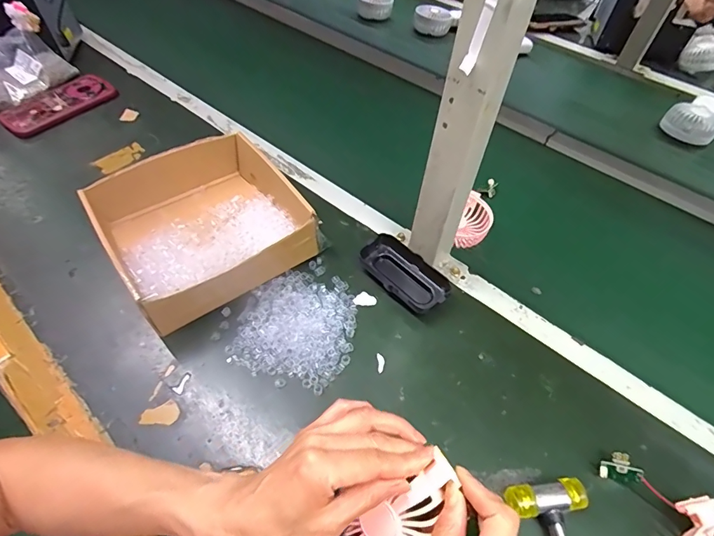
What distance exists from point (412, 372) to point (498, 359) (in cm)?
9.2

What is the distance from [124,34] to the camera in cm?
91.0

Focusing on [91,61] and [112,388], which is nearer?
[112,388]

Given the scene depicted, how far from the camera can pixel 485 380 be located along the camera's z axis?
1.406 ft

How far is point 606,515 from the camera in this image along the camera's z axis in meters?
0.359

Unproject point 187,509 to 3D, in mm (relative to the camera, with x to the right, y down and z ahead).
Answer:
(-116, 165, 288)

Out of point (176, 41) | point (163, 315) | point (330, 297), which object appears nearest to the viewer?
point (163, 315)

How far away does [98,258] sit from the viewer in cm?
50.9

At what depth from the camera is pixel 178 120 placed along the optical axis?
0.691 metres

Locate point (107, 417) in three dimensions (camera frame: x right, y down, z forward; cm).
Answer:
(-23.2, 13.9, 39.3)

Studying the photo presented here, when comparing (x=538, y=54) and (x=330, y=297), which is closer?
(x=330, y=297)

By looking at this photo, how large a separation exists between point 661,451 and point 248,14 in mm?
1222

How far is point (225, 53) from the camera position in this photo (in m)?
1.171

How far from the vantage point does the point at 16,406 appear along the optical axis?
39.3 centimetres

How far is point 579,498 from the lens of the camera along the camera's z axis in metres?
0.348

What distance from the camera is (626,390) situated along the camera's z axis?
1.435 ft

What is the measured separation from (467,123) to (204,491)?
0.361m

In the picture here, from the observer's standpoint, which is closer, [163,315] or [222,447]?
[222,447]

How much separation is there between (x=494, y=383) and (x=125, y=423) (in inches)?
14.02

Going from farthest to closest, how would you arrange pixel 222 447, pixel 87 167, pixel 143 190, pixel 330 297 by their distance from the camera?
1. pixel 87 167
2. pixel 143 190
3. pixel 330 297
4. pixel 222 447

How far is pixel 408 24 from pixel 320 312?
2.905ft

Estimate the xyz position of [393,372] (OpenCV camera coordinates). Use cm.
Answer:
(3.7, 10.7, 43.3)

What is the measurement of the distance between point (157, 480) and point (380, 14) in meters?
1.061
